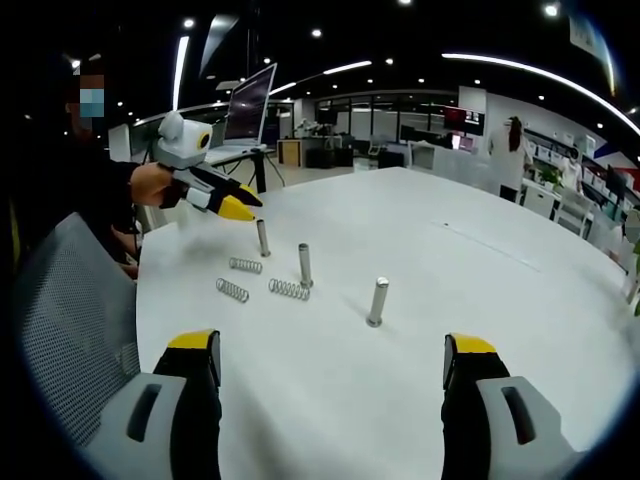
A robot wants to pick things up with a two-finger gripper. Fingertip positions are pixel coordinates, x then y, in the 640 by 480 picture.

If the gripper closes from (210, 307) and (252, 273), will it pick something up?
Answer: No

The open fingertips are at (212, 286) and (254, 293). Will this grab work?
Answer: Yes

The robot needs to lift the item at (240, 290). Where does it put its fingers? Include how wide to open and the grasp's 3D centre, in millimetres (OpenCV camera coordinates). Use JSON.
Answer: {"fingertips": [[212, 281], [256, 298]], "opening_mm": 81, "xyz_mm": [-125, 59, 252]}

